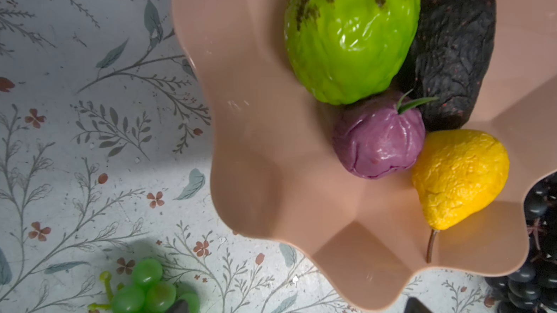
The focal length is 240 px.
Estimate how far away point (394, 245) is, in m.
0.165
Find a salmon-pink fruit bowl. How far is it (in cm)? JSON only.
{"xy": [286, 194], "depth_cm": 15.7}
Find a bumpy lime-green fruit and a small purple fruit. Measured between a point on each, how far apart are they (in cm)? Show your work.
Bumpy lime-green fruit: at (352, 11), depth: about 10.8 cm
Small purple fruit: at (378, 133), depth: about 13.9 cm
Difference across the image: about 5.2 cm
Depth difference = 13.9 - 10.8 = 3.1 cm
Straight-line distance = sqrt(difference across the image^2 + depth difference^2) = sqrt(5.2^2 + 3.1^2) = 6.1 cm
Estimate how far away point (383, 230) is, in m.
0.171
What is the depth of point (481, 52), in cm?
13.9
